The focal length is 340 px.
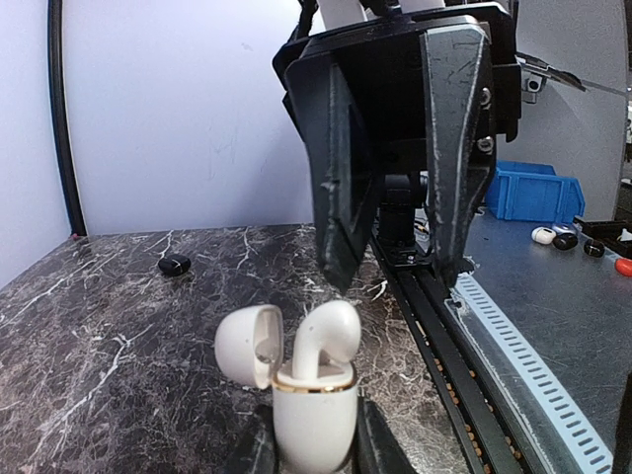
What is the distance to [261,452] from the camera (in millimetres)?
66

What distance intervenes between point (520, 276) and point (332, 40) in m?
0.476

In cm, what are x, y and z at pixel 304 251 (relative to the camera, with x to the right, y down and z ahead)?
(-0.6, 2.2, 58.3)

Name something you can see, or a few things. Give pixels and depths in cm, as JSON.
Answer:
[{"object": "white charging case", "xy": [314, 420], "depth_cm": 7.0}]

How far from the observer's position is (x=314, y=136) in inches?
4.03

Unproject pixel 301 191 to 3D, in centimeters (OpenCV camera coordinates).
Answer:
(-1.4, -10.8, 76.5)

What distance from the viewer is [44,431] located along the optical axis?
0.213 meters

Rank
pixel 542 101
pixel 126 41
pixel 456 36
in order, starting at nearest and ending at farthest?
pixel 456 36, pixel 126 41, pixel 542 101

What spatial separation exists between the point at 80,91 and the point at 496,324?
0.968 metres

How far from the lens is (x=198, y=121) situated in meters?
0.704

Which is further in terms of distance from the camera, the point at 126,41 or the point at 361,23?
the point at 126,41

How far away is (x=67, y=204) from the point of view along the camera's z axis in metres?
0.736

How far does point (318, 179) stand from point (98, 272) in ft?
1.905

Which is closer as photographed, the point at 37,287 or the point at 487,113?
the point at 487,113

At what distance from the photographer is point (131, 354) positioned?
33.1cm

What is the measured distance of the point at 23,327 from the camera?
35.8cm

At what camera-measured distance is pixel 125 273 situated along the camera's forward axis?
20.60 inches

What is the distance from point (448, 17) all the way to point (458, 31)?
0.022m
